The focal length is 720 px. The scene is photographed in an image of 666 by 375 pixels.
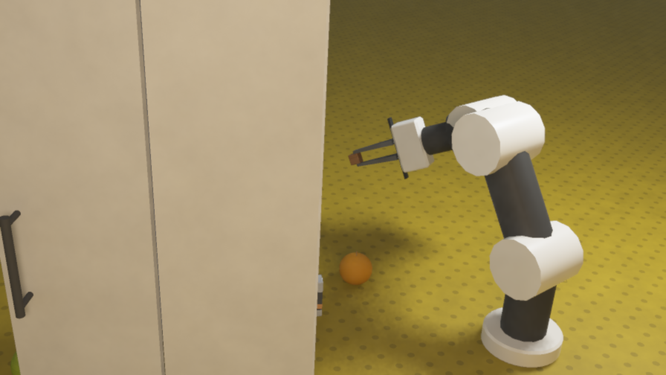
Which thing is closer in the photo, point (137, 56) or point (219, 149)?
point (137, 56)

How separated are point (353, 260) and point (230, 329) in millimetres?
573

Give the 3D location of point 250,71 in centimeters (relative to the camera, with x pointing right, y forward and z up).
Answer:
(-8.7, 76.4, 12.3)

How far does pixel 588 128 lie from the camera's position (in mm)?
2391

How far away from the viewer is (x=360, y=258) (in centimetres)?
145.5

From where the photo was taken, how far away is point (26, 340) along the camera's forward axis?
89.7cm

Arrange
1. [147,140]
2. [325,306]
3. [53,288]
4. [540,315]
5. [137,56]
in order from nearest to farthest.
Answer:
[137,56]
[147,140]
[53,288]
[540,315]
[325,306]

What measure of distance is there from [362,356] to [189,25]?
2.403 ft

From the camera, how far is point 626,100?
2689mm

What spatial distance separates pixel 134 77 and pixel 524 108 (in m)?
0.73

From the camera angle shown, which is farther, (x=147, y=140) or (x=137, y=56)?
(x=147, y=140)

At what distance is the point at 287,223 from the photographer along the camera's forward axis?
847 millimetres

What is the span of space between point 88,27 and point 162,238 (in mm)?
251

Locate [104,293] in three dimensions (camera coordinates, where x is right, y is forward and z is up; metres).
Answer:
(-0.272, 0.862, -0.126)

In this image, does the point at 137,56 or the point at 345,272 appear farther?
the point at 345,272

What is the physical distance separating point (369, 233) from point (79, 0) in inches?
41.68

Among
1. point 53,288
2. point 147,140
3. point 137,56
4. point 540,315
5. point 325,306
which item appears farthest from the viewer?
point 325,306

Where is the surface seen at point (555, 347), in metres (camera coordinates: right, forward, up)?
(0.389, 1.266, -0.278)

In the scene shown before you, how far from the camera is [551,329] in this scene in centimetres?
130.9

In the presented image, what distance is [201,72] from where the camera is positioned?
75.9 centimetres

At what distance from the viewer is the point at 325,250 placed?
62.89 inches

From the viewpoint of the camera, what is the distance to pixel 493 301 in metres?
1.45

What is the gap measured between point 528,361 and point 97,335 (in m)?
0.74
